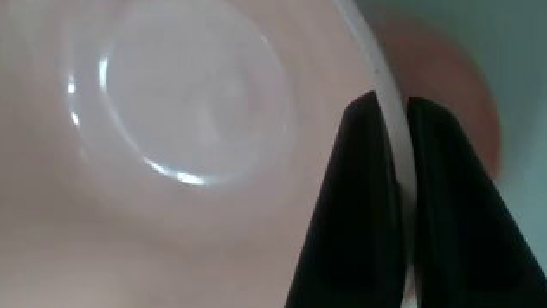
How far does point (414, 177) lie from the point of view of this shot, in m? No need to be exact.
Looks like 0.10 m.

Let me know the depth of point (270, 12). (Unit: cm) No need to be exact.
About 14 cm from the camera.

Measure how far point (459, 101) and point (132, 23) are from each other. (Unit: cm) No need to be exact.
roughly 14 cm

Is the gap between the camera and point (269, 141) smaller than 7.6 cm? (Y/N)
N

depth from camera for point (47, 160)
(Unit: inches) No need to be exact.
About 7 in.

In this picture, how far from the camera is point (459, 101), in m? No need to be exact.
0.24 m.

